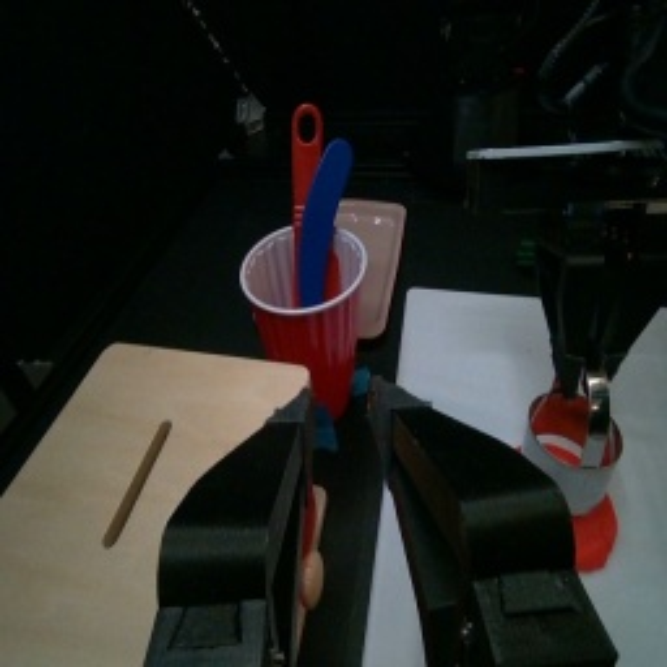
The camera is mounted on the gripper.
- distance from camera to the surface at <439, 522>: 8.5 centimetres
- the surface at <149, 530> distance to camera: 19.1 centimetres
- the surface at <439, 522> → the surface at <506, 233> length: 45.8 centimetres
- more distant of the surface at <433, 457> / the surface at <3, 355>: the surface at <3, 355>
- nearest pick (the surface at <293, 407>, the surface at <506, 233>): the surface at <293, 407>
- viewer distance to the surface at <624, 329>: 22.1 centimetres
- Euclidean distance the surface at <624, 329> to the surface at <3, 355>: 47.4 centimetres
